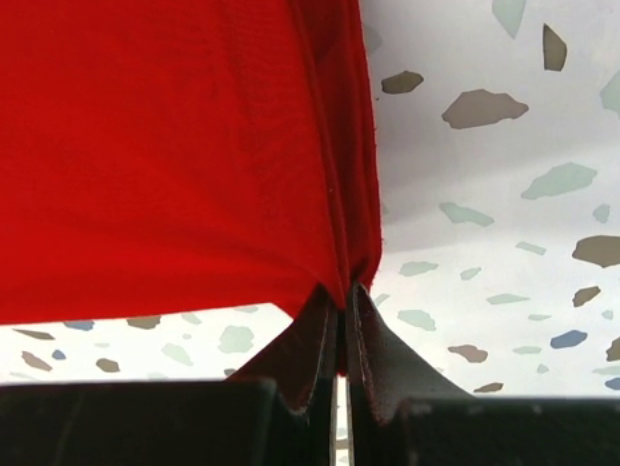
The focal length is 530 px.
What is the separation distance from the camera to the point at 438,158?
146 mm

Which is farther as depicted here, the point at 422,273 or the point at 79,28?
the point at 422,273

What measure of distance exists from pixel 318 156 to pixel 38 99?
3.07 inches

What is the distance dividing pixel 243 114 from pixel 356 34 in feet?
0.12

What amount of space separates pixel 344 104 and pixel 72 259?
12.2 cm

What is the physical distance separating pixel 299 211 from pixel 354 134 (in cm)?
2.9

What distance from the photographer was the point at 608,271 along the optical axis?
0.17m

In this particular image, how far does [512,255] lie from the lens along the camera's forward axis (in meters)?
0.17

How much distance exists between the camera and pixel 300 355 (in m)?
0.09

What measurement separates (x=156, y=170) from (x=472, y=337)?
0.463 ft

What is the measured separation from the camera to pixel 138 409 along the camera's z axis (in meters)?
0.03

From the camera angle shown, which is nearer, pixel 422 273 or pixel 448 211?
pixel 448 211

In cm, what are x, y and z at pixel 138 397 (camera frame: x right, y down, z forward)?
(-1.1, 1.1, 3.4)

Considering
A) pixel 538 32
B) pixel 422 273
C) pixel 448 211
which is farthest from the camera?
pixel 422 273

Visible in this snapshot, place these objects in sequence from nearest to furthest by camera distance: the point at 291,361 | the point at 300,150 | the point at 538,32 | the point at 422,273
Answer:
1. the point at 291,361
2. the point at 538,32
3. the point at 300,150
4. the point at 422,273

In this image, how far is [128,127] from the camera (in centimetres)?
14.8

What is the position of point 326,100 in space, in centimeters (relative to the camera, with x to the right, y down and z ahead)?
(0.4, -3.3, 13.0)

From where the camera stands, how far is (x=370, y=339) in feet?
0.32

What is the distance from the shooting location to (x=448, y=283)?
190 millimetres

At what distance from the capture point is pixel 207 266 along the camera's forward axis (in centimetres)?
18.3

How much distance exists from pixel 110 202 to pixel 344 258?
3.12 inches

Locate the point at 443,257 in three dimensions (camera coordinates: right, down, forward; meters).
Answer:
(0.046, 0.008, 0.179)
